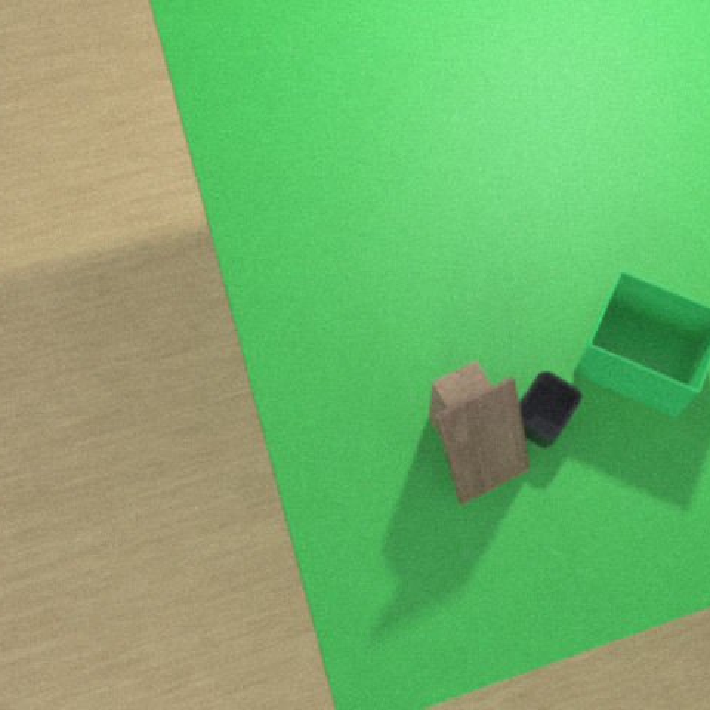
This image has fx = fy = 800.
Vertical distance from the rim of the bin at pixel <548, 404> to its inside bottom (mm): 32
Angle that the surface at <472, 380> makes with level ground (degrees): 0
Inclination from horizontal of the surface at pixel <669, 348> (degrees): 0
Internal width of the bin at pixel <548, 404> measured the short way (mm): 48
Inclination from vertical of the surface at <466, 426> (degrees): 28
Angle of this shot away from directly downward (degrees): 24
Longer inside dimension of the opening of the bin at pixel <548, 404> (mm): 63
